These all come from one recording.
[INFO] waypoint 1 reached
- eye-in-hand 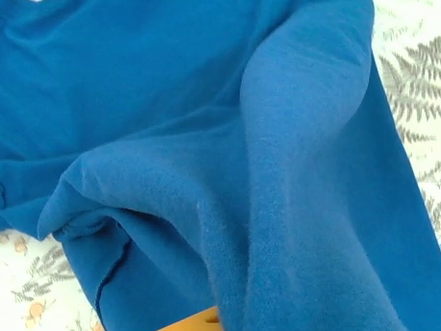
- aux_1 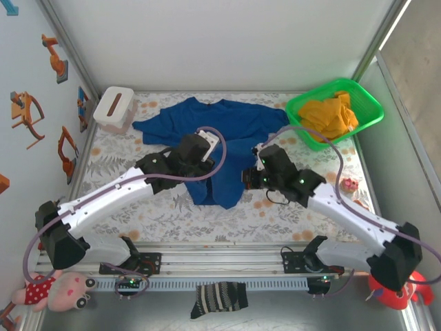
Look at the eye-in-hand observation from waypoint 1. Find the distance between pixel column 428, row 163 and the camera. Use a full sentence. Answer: The camera sees pixel column 428, row 163 at a depth of 0.314 meters.
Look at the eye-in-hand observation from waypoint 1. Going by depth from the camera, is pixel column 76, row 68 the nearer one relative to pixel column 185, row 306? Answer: No.
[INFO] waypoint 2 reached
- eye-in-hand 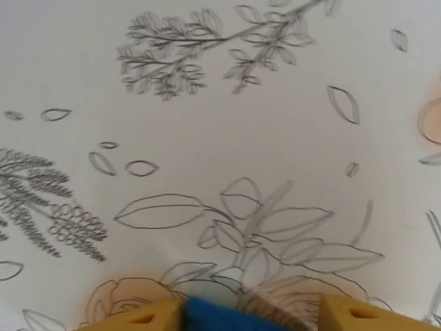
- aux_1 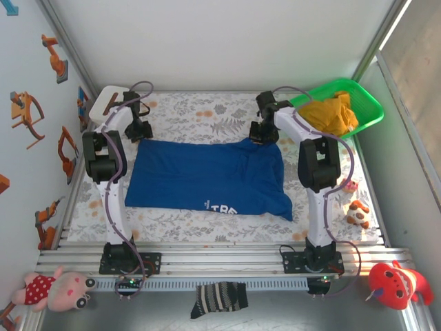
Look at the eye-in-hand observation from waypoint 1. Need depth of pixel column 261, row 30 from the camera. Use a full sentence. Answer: The distance between the lens and pixel column 261, row 30 is 0.377 meters.
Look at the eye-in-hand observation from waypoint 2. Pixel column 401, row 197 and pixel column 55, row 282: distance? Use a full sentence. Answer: The actual distance between pixel column 401, row 197 and pixel column 55, row 282 is close to 0.086 meters.
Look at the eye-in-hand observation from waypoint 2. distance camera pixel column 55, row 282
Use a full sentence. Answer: From the lens, pixel column 55, row 282 is about 0.093 meters away.
